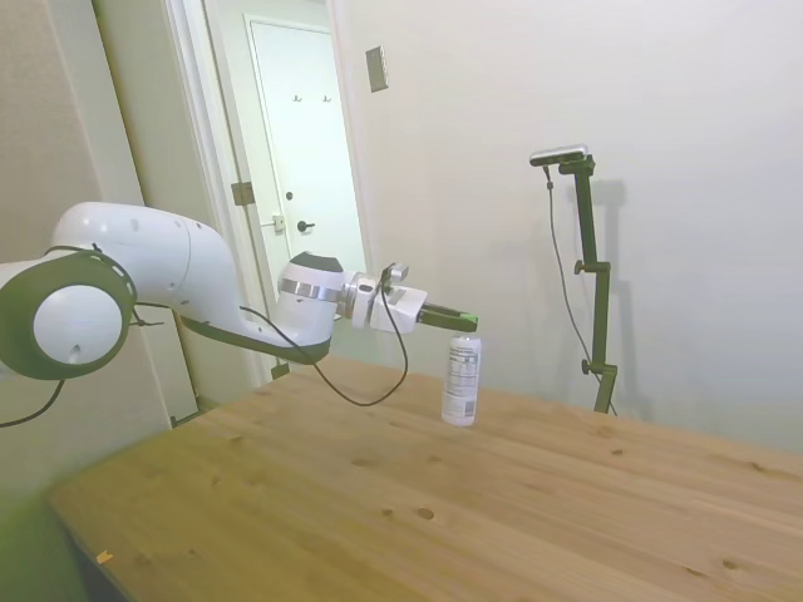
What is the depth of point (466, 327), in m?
0.852
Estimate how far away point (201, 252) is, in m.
0.594
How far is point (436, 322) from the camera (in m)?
0.850
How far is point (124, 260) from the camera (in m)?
0.526
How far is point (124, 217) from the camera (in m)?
0.539
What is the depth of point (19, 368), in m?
0.431
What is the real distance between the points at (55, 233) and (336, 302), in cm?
39.0
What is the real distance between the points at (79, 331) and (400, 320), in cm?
45.0
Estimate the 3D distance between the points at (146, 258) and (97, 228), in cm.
5.4
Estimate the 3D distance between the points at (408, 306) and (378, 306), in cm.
5.8
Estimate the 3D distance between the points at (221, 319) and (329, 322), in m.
0.186
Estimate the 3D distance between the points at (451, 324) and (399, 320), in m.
0.110
